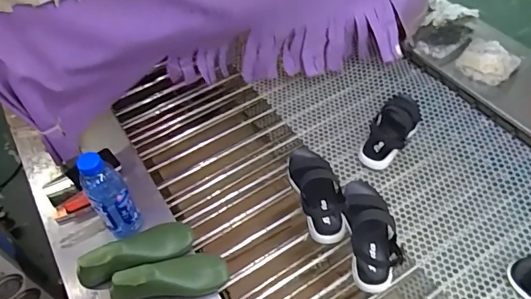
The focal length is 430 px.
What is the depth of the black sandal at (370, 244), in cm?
84.9
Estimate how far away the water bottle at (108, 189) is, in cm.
80.3
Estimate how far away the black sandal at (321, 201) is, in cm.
90.3
